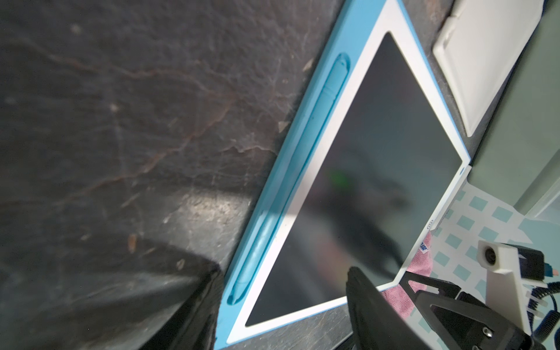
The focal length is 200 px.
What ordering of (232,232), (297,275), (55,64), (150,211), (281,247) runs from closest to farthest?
1. (55,64)
2. (150,211)
3. (232,232)
4. (281,247)
5. (297,275)

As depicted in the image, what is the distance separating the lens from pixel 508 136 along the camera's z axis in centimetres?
32.9

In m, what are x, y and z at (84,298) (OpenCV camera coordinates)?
(-0.061, 0.037, 0.061)

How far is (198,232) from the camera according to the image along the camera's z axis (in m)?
0.077

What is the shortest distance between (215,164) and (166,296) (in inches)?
2.25

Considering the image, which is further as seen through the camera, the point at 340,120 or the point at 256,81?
the point at 340,120

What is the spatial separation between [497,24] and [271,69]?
0.747 feet

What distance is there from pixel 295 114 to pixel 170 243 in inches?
2.63

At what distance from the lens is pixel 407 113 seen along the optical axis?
0.124 m

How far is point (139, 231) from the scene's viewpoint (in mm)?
63

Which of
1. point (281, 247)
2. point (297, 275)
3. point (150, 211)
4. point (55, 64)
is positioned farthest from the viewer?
point (297, 275)

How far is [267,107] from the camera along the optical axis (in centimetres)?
7.2

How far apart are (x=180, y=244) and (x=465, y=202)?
773mm

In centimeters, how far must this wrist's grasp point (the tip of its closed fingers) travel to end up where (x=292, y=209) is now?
3.3

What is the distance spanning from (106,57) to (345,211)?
133mm

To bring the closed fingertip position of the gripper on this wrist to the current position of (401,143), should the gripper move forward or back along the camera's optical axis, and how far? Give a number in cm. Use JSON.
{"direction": "forward", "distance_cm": 3.8}

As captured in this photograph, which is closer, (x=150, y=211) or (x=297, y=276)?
(x=150, y=211)

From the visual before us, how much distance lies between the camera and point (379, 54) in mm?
90

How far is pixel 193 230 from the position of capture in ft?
0.247

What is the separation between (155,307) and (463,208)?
0.776m

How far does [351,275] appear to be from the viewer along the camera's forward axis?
89 mm

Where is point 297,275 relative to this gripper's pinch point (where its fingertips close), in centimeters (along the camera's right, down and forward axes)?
(1.2, 1.8, 4.1)

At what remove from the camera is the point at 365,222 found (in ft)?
0.522

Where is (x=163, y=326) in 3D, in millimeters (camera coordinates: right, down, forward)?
(-38, 47, 63)

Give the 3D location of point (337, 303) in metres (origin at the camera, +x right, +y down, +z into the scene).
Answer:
(0.056, 0.124, 0.196)

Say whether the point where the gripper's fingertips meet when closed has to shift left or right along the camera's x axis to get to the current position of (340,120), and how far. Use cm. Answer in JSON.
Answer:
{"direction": "right", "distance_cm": 2.9}
